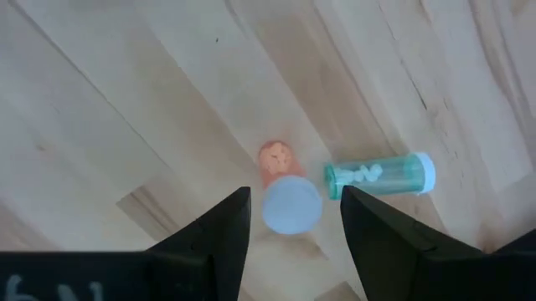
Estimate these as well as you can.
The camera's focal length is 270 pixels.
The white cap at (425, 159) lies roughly 4.0 inches from the fingertips.
